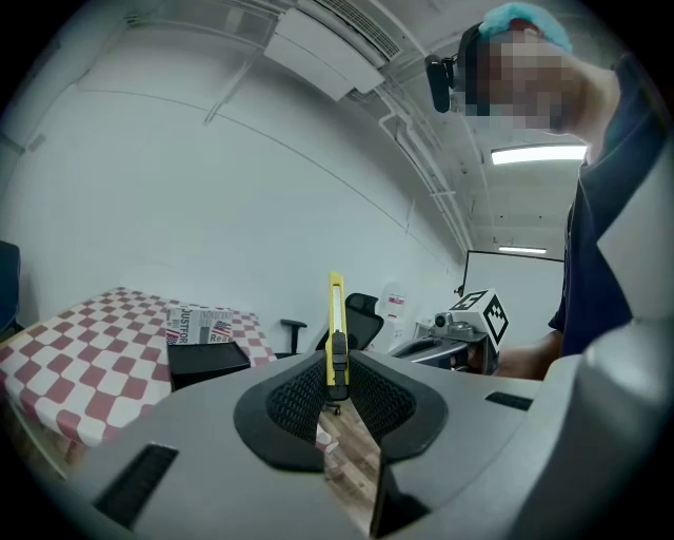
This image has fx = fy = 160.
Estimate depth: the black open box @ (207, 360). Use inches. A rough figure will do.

~14 inches.

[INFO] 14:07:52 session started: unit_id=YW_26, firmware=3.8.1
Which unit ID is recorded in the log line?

YW_26

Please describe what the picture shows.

The picture shows a utility knife held upright between the jaws of a gripper in a white-walled room, with a checked tablecloth on the left and a person on the right.

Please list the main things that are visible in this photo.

A utility knife, gripper jaws, a table with a checked cloth, a black box, an office chair and a person are visible.

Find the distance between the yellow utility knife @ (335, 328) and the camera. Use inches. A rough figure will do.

~5 inches.

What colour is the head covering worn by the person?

Light blue

